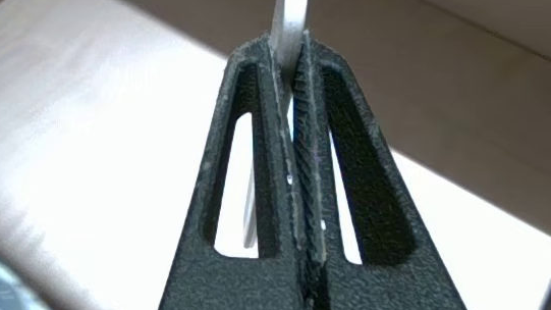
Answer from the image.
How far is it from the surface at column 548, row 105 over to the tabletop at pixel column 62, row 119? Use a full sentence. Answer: The Euclidean distance from the surface at column 548, row 105 to the tabletop at pixel column 62, row 119 measures 14.3 inches.
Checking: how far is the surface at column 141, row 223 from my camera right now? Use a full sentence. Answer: From where the picture was taken, the surface at column 141, row 223 is about 17.5 inches away.
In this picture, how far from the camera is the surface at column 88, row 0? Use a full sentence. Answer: The distance between the lens and the surface at column 88, row 0 is 21.5 inches.
